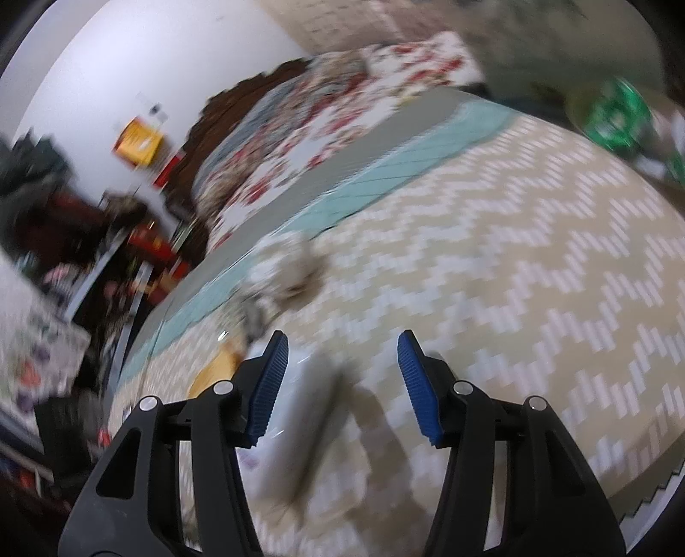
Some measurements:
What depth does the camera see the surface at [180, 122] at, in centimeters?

166.1 cm.

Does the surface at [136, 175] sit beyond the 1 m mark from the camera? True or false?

True.

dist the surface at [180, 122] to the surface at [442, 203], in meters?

2.425 m.

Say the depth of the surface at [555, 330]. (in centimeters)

9.1 cm.

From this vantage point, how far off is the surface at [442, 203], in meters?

0.187 m.

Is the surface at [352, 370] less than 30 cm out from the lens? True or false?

True.

